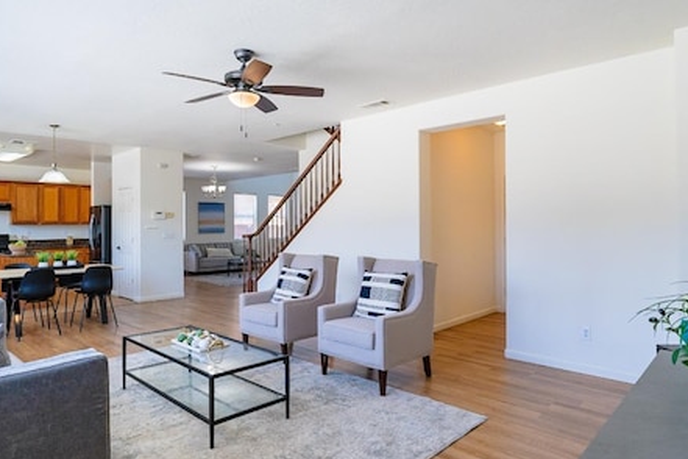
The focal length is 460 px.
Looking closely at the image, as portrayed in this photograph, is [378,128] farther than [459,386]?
Yes

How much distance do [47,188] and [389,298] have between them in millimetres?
8670

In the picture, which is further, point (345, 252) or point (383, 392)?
point (345, 252)

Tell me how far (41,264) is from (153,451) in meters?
4.27

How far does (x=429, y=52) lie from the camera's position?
367cm

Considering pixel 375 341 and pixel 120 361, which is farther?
pixel 120 361

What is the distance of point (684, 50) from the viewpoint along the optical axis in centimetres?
341

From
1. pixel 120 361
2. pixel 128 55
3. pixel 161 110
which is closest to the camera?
pixel 128 55

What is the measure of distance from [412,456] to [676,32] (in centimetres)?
339

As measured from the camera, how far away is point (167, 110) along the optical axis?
5238 mm

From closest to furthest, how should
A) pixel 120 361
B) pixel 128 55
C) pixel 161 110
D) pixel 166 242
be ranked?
pixel 128 55, pixel 120 361, pixel 161 110, pixel 166 242

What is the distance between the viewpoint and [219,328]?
5667 millimetres

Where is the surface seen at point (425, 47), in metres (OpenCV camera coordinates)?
(0.61, -1.39, 3.57)

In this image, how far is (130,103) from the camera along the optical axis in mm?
4940

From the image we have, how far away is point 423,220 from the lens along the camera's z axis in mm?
5309

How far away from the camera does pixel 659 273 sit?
3853 mm

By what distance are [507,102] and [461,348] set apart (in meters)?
2.52

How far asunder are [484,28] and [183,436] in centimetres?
334

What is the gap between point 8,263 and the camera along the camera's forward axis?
777cm

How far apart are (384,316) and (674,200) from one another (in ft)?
7.87

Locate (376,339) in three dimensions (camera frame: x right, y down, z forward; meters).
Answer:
(0.24, 0.84, 3.60)

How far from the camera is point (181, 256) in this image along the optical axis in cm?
818

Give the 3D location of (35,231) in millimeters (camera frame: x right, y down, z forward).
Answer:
(-6634, 47, 9545)
